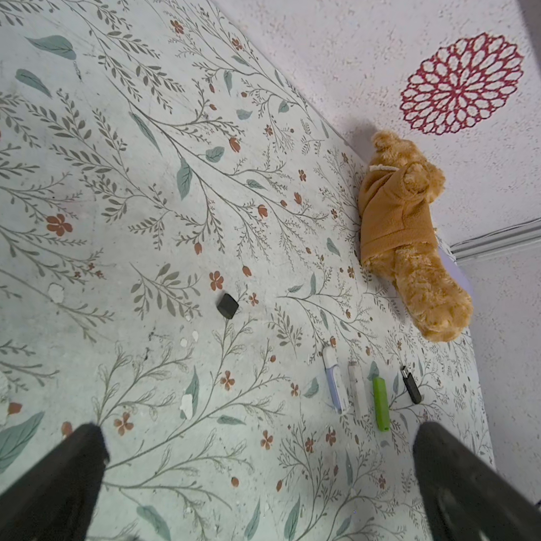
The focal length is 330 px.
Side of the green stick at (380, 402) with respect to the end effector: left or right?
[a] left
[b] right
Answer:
[b]
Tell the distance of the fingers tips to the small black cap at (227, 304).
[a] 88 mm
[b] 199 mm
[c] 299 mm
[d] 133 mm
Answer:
[b]
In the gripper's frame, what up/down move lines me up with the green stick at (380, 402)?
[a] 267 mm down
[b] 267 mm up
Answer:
[a]
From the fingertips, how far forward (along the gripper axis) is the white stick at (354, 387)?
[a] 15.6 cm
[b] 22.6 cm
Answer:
[b]
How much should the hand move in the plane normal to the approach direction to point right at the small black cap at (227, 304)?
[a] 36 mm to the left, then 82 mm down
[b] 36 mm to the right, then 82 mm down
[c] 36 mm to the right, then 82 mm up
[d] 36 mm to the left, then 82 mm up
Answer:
[a]
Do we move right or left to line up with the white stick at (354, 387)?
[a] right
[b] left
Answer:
[a]
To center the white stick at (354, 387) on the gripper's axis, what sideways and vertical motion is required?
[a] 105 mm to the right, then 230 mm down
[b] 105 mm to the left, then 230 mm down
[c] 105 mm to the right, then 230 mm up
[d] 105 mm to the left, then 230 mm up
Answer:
[a]
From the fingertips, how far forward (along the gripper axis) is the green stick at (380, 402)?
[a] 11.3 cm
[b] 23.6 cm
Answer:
[b]
